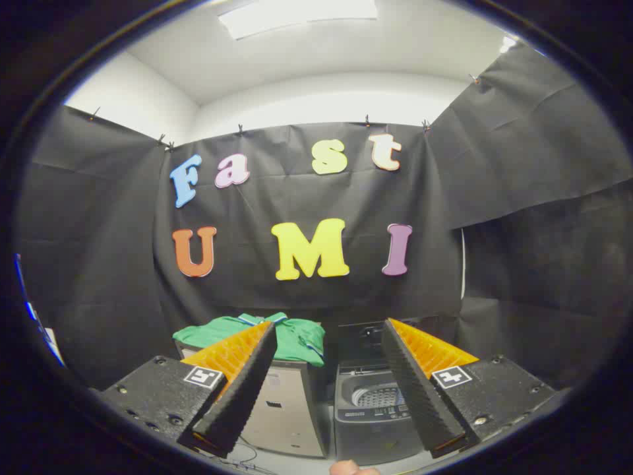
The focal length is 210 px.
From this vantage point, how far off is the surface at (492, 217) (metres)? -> 0.623 m
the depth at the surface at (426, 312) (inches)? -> 37.8 in
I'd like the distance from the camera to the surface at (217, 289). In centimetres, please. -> 105.6 cm
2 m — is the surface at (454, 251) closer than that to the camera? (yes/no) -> yes
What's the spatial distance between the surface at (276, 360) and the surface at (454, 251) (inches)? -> 38.6 in
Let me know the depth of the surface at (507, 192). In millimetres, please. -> 514 mm
